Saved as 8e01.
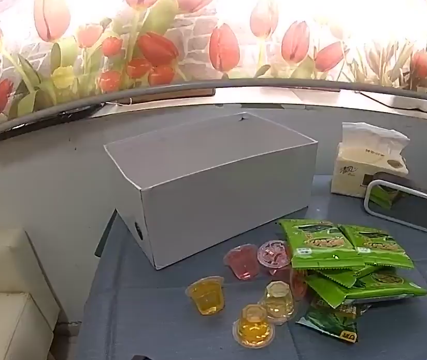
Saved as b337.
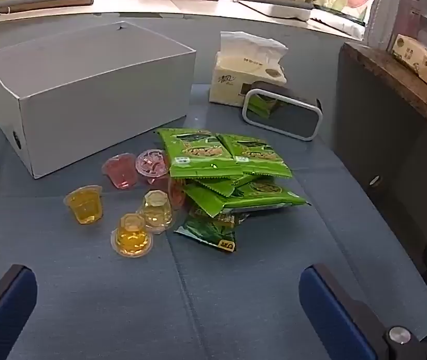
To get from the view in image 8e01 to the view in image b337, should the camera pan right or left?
right

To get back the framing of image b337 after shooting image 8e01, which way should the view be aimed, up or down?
down

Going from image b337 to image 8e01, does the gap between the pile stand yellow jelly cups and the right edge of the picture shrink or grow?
shrink

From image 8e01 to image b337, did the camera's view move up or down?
down

